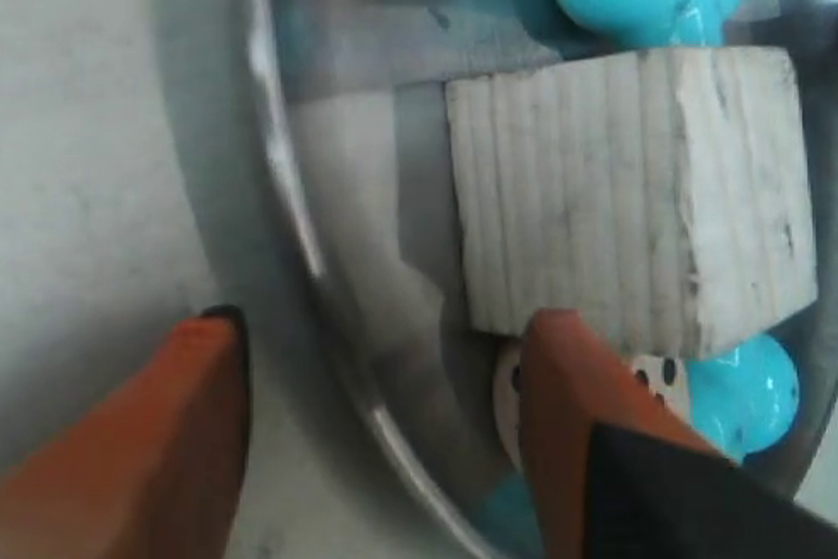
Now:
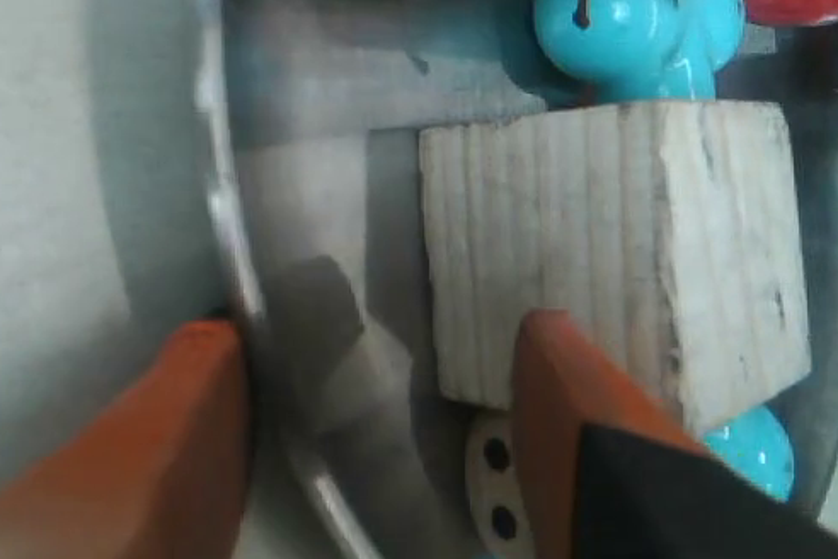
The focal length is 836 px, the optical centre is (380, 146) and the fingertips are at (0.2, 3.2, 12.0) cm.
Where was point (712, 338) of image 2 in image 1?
[728, 264]
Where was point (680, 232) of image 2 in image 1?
[697, 168]
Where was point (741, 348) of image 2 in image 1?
[754, 275]
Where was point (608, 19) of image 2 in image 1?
out of view
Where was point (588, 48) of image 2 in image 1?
[603, 0]
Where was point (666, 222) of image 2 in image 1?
[684, 158]
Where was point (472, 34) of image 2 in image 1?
out of view
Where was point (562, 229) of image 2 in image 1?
[586, 171]
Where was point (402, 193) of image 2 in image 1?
[432, 142]
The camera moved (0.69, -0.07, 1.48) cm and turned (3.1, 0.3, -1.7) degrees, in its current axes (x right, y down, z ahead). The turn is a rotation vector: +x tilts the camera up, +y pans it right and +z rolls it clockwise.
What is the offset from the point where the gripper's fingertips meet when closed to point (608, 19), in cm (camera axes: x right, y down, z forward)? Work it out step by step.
In image 1: out of view, so can't triangulate
Estimated depth ≈ 16.0 cm
Right of the camera = (x - centre x) × depth / focal length = (608 - 380) × 16.0 / 836 = 4.4 cm
Down from the camera = (y - centre y) × depth / focal length = (19 - 146) × 16.0 / 836 = -2.4 cm
Offset = (right, down, depth) - fingertips = (4.4, -2.4, 16.0) - (0.2, 3.2, 12.0) = (4.2, -5.6, 4.0) cm
Between the fingers? no
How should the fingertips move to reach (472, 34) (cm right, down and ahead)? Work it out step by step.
In image 1: out of view, so can't triangulate
Estimated depth ≈ 16.1 cm
Right of the camera = (x - centre x) × depth / focal length = (472 - 380) × 16.1 / 836 = 1.8 cm
Down from the camera = (y - centre y) × depth / focal length = (34 - 146) × 16.1 / 836 = -2.2 cm
Offset = (right, down, depth) - fingertips = (1.8, -2.2, 16.1) - (0.2, 3.2, 12.0) = (1.6, -5.4, 4.1) cm
Between the fingers? no
